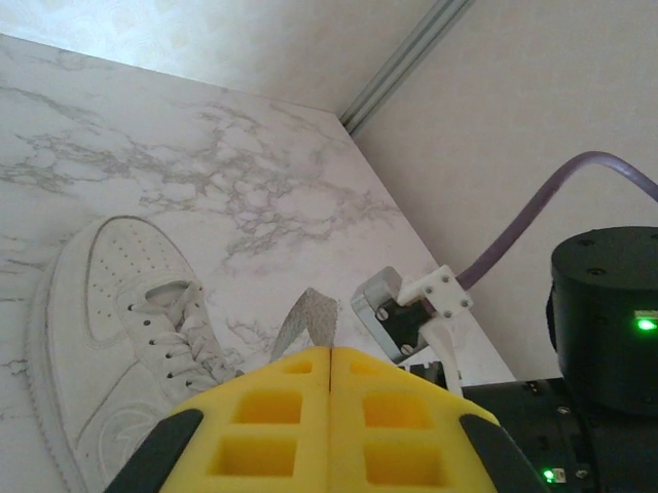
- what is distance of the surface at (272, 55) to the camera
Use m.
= 0.559
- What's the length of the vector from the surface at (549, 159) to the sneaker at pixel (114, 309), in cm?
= 60.0
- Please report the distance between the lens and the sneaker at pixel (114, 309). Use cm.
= 23.1
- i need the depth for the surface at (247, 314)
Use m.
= 0.359
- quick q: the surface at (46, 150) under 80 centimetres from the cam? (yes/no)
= yes
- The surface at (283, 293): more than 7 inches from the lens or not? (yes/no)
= yes
